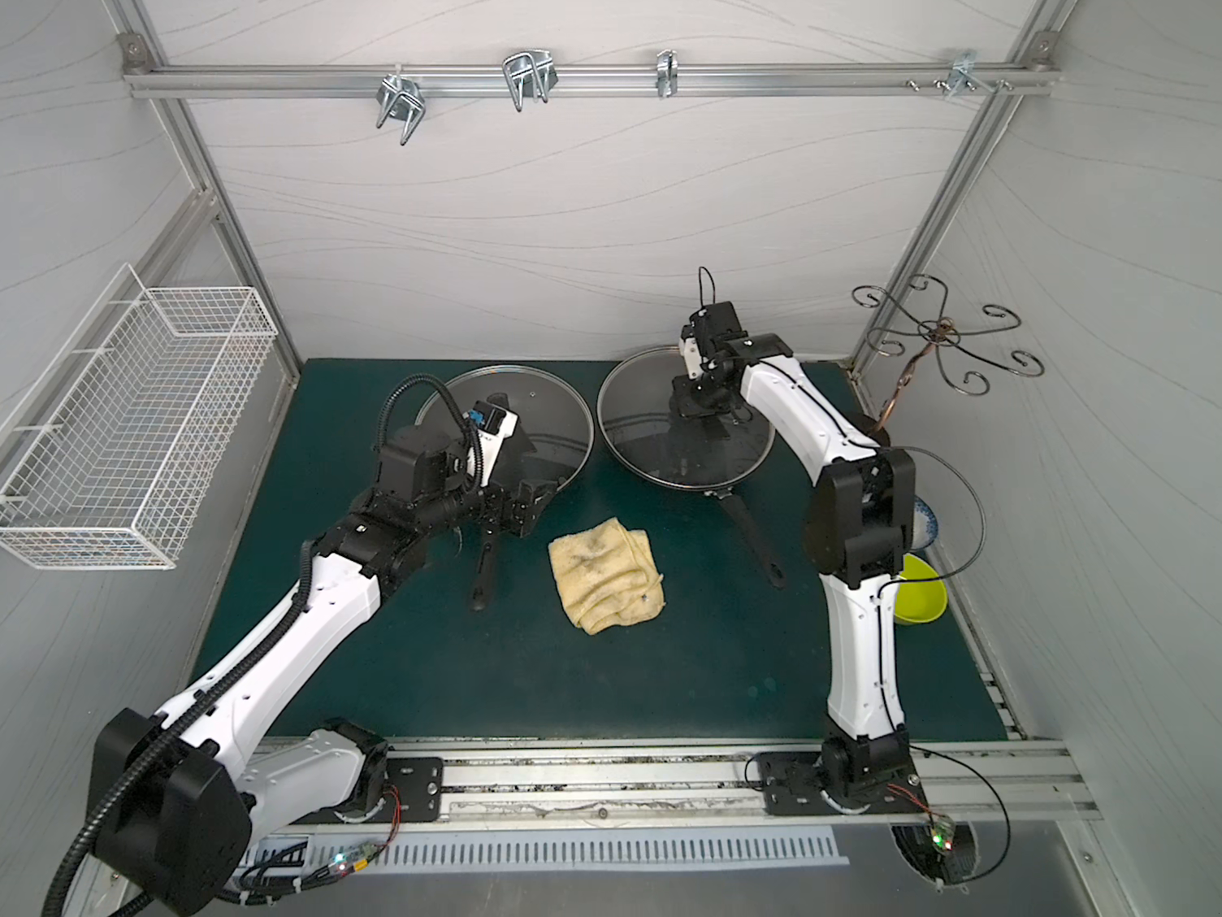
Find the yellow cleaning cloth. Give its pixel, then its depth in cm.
(607, 575), 92.3 cm
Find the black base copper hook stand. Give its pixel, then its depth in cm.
(930, 328), 84.4 cm
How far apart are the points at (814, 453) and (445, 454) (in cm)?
38.3
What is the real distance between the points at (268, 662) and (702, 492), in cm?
69.4
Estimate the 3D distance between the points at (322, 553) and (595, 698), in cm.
46.9
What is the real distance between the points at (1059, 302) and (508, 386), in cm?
82.3
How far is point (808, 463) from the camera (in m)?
0.631
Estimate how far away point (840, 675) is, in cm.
66.1
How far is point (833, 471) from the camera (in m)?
0.590
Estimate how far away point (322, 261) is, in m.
1.076
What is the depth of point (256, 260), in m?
1.063
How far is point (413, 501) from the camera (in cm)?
58.9
